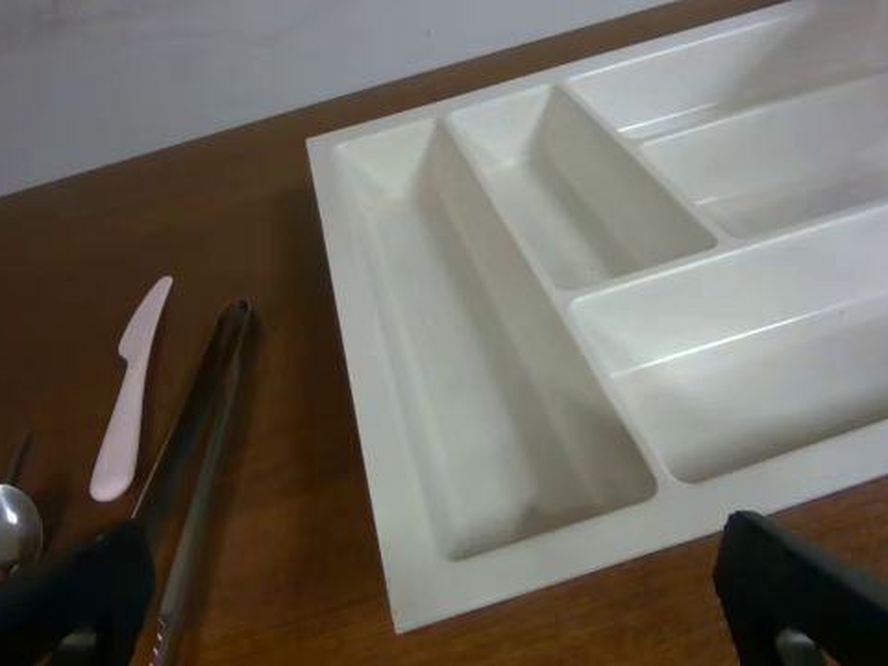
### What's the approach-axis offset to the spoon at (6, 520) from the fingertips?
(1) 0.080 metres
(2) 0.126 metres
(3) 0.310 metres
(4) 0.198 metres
2

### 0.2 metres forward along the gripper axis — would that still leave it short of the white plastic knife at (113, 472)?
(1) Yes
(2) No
2

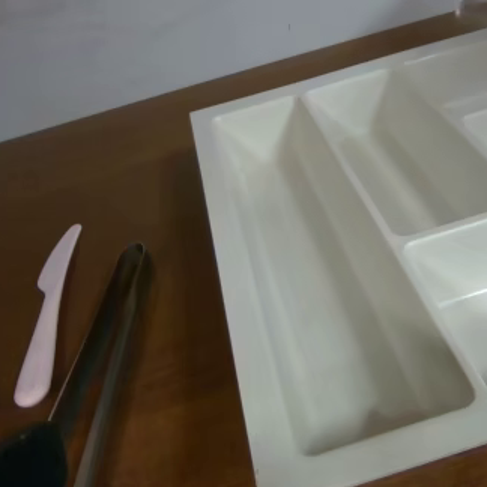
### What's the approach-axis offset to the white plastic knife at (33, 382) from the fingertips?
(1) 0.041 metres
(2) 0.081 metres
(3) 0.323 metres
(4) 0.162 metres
4

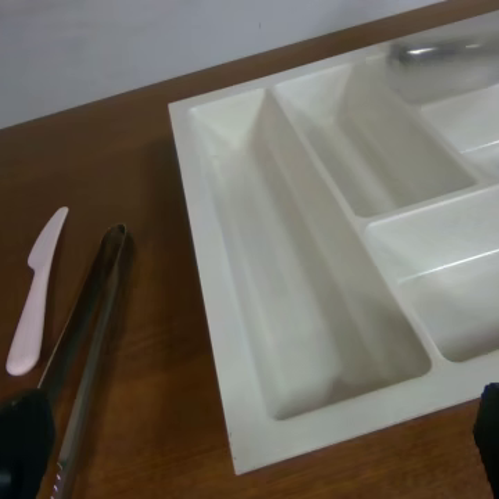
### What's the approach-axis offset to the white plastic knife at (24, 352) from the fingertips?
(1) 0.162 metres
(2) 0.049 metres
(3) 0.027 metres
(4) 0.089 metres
1

